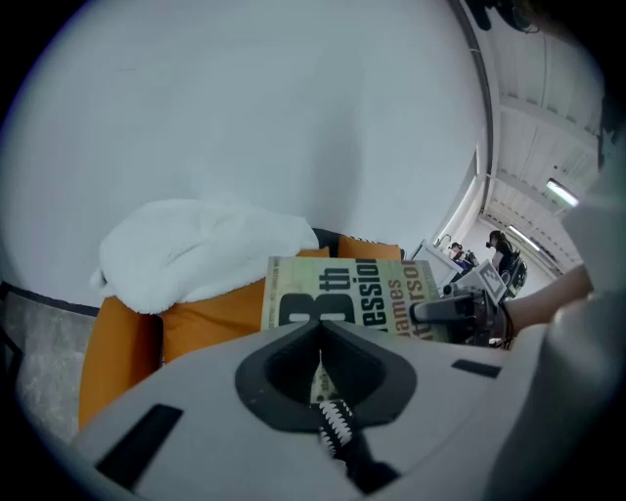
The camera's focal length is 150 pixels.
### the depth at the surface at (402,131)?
Around 20.6in.

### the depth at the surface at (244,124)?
Around 11.3in.

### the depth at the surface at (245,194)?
Around 15.3in.

